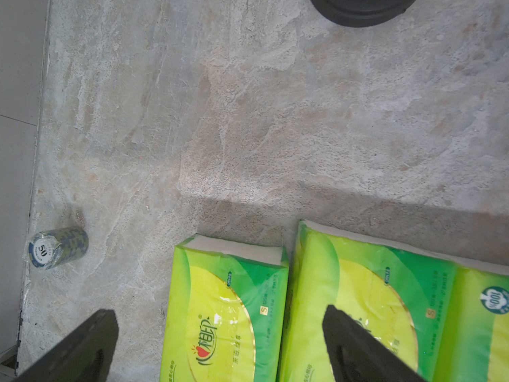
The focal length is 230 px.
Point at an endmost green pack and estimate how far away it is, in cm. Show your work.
Pixel: (228, 277)
Opposite edges: (168, 306), (282, 320)
Span in the image = √((282 − 168)² + (320 − 306)²) = 115 px
Real span ≈ 9.1 cm
Depth = focal length × real span ÷ span in the image = 230 × 9.1 ÷ 115 = 18.2 cm
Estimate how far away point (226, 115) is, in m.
0.24
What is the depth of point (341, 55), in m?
0.22
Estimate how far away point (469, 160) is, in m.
0.20
